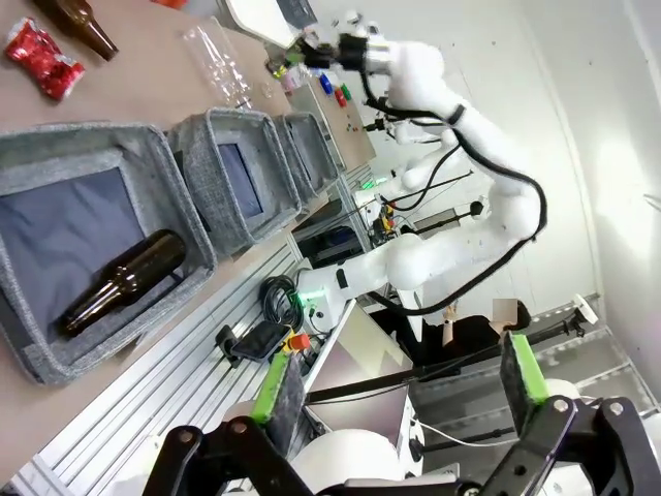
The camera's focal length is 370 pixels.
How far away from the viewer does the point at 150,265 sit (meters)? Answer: The camera is 0.399 meters from the point at 150,265.
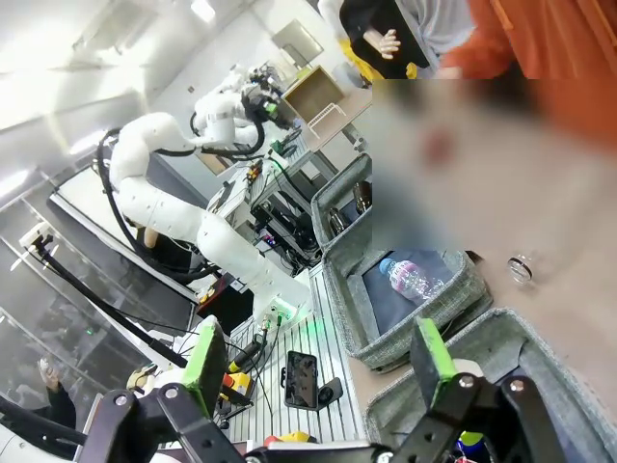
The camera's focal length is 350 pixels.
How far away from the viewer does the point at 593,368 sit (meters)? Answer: The camera is 0.284 meters from the point at 593,368.
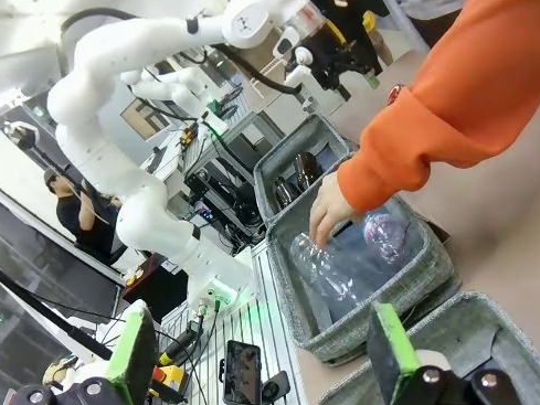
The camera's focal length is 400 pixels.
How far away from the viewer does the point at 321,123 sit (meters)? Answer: The camera is 0.959 meters from the point at 321,123.
